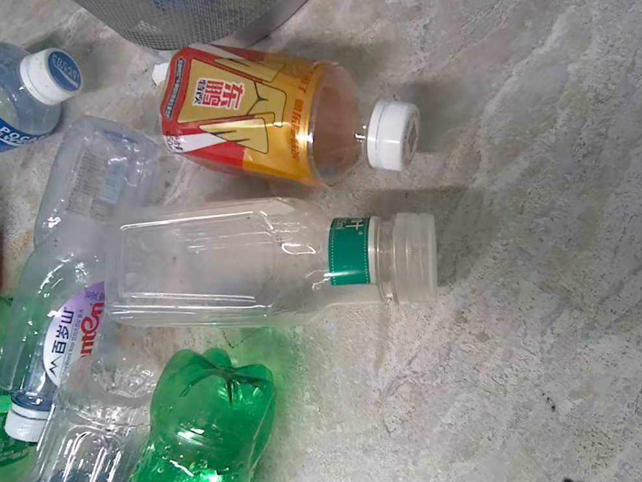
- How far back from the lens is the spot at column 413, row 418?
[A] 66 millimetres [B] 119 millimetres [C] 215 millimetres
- [C]
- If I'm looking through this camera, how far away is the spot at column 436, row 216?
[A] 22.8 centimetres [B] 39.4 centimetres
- [A]
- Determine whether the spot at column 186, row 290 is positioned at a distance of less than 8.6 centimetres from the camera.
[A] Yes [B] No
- [B]
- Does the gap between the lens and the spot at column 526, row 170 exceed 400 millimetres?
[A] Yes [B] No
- [B]
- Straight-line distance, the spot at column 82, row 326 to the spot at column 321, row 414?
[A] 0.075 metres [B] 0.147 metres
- [B]
